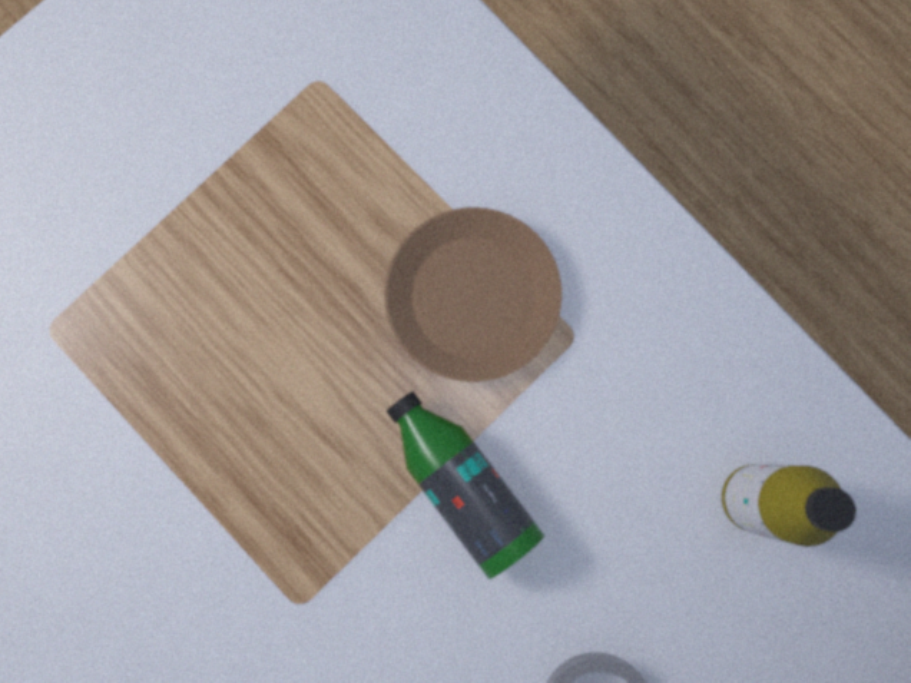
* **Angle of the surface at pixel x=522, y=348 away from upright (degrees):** 50
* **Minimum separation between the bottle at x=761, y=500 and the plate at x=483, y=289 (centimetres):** 19.6
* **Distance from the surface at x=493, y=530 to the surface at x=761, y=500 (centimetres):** 20.9
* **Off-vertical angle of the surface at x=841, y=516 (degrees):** 90
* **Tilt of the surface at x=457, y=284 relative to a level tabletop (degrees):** 0
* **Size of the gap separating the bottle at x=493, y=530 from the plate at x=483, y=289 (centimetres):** 2.3
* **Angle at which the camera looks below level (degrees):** 82
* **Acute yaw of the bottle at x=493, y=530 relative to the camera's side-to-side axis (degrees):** 53
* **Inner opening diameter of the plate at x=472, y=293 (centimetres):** 15.2
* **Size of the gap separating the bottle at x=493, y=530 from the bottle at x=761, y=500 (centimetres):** 15.9
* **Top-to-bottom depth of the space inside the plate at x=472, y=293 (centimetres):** 1.7
